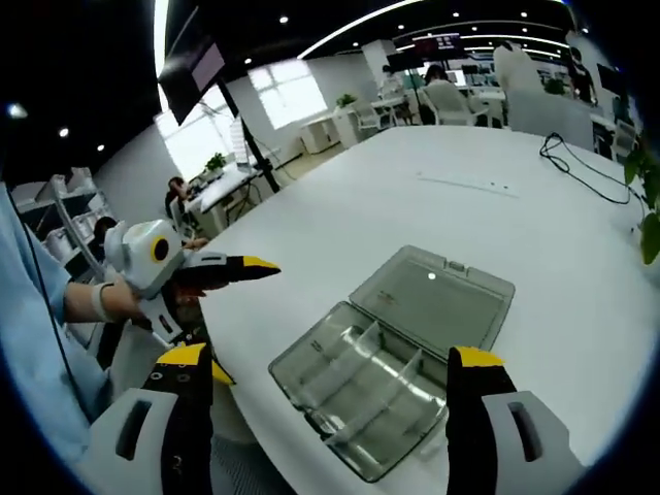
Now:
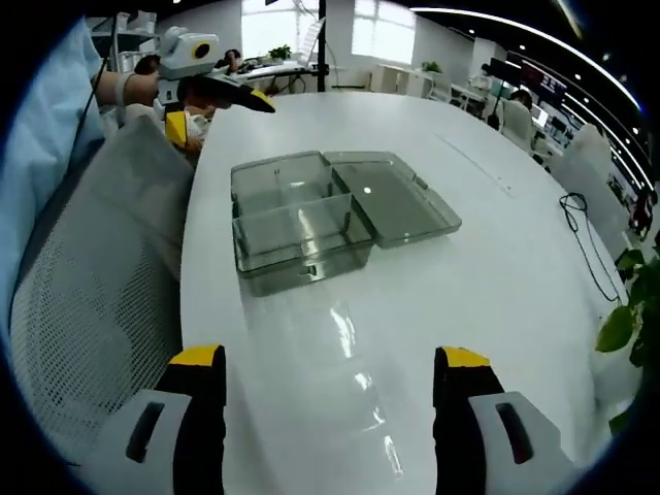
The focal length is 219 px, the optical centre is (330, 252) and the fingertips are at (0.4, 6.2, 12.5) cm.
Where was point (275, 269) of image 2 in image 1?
[398, 462]
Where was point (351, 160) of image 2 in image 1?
[375, 284]
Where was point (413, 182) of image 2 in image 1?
[446, 268]
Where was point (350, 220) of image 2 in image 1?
[424, 363]
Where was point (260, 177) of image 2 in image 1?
[309, 366]
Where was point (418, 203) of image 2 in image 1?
[464, 289]
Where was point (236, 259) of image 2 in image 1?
[359, 475]
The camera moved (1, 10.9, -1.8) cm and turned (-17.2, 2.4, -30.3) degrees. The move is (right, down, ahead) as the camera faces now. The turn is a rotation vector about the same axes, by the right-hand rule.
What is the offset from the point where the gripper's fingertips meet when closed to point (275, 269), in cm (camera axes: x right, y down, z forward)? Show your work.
In image 1: (398, 462)
Lens distortion: too large to triangulate
Estimated depth ≈ 15.6 cm
Right of the camera = (x − centre x) × depth / focal length = (275 − 330) × 15.6 / 219 = -3.9 cm
Down from the camera = (y − centre y) × depth / focal length = (269 − 252) × 15.6 / 219 = 1.2 cm
Offset = (right, down, depth) − fingertips = (-3.9, 1.2, 15.6) − (0.4, 6.2, 12.5) = (-4.3, -5.0, 3.1) cm
Would closing now pinch that exact spot? no
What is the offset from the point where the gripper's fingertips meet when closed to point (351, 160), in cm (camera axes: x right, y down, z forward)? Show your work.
In image 1: (375, 284)
Lens distortion: too large to triangulate
Estimated depth ≈ 28.1 cm
Right of the camera ≈ 2.8 cm
Down from the camera ≈ -12.7 cm
Offset = (right, down, depth) − fingertips = (2.8, -12.7, 28.1) − (0.4, 6.2, 12.5) = (2.4, -18.9, 15.6) cm
Would closing now pinch that exact spot? no
